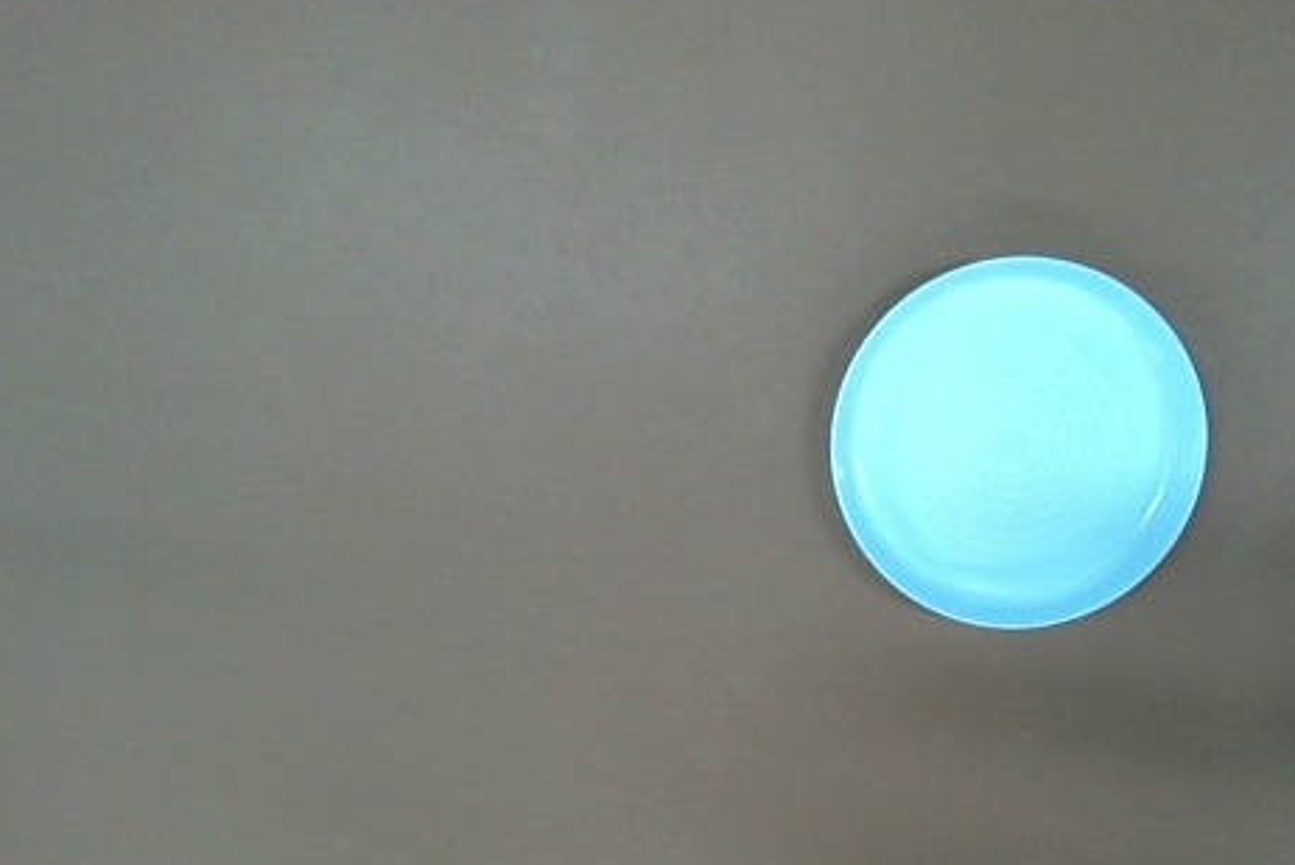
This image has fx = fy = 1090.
width of the light blue plate (mm) = 186
